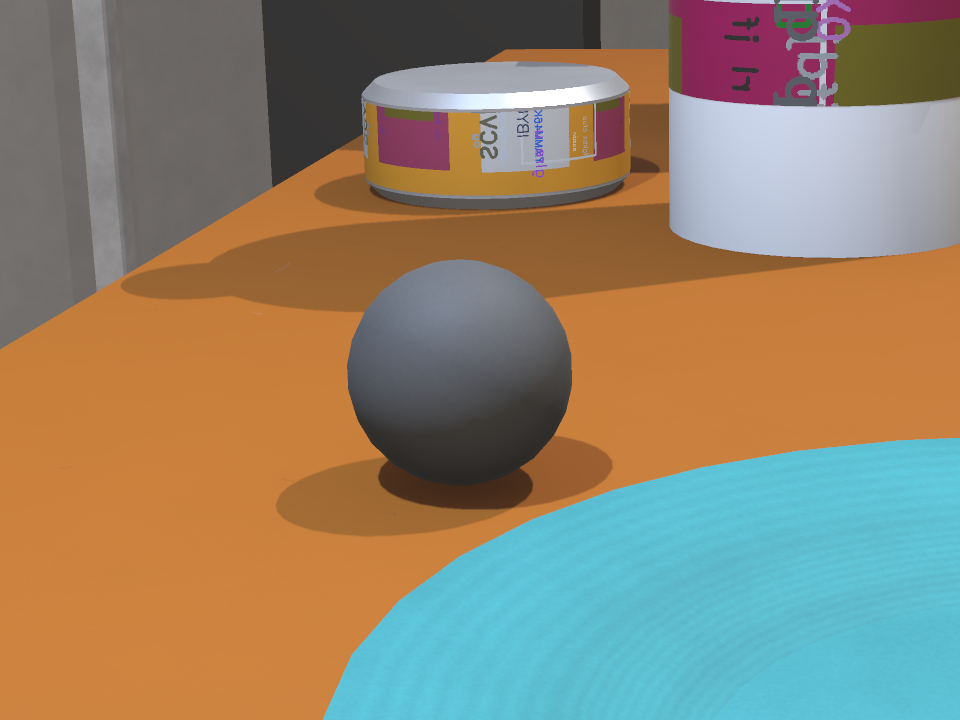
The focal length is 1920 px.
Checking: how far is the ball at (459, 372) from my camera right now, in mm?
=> 321mm
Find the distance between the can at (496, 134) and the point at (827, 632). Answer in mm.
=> 326mm
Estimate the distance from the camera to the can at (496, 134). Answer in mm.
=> 573mm
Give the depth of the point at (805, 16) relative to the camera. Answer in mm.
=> 492mm
